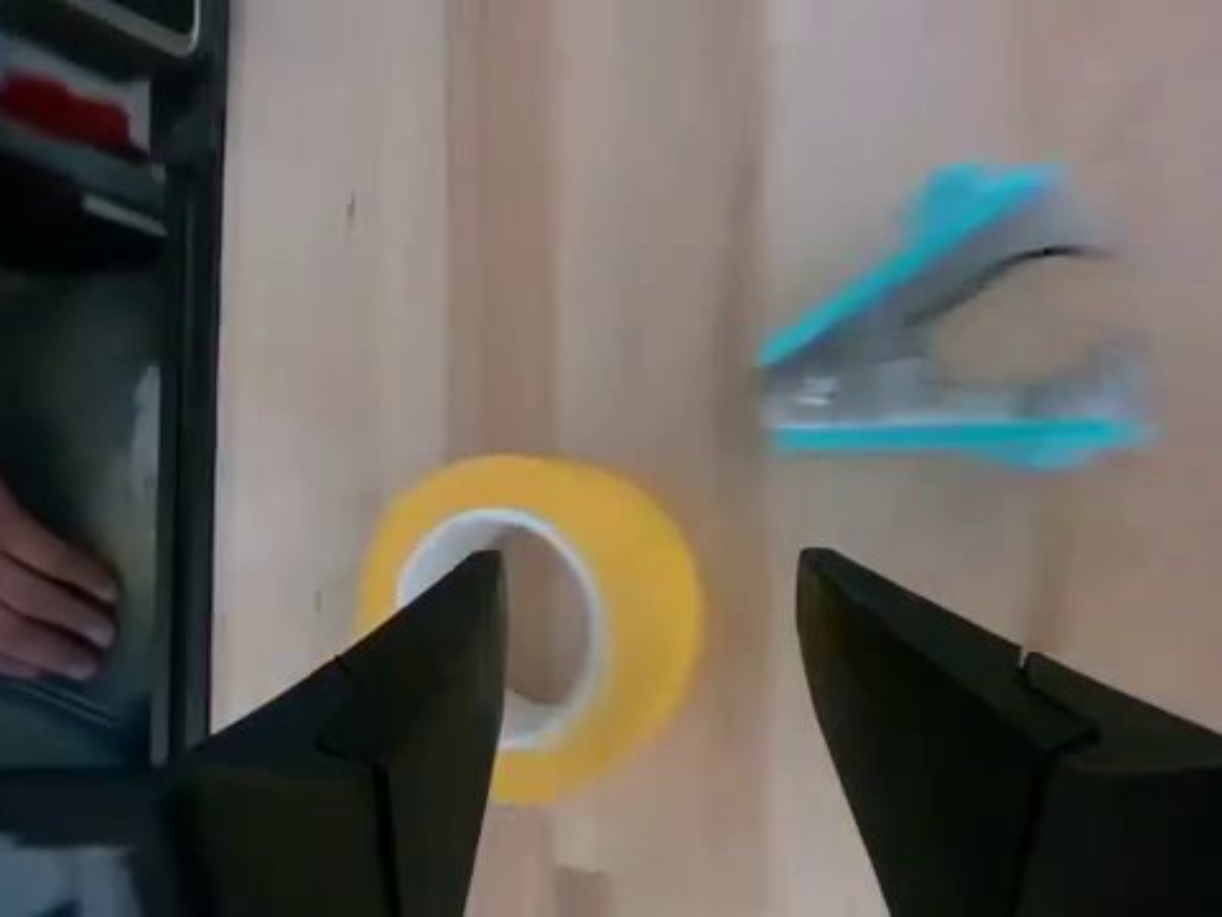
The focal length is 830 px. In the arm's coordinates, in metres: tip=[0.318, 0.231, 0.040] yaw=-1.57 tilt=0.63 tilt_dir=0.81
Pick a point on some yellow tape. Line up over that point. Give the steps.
Yellow tape: pixel (533, 625)
Going straight down, the gripper lands at: (769, 569)
Gap right in the picture ≈ -0.049 m
Gap up in the picture ≈ -0.013 m
Picture right, in the arm's axes = (cos(yaw), sin(yaw)) = (cos(-1.57), sin(-1.57)) = (0.001, -1.000)
Picture up, in the arm's axes = (-sin(yaw), cos(yaw)) = (1.000, 0.001)
Move = gap right * picture right + gap up * picture up = -0.049 * (0.001, -1.000) + (-0.013) * (1.000, 0.001) = (-0.013, 0.049) m
Target = tip + move = (0.318, 0.231) + (-0.013, 0.049) = (0.305, 0.280) m
Distance to move = sqrt((-0.013)^2 + 0.049^2) = 0.051 m
Lined up already (within 0.02 m)? 0.051 >= 0.02, so no
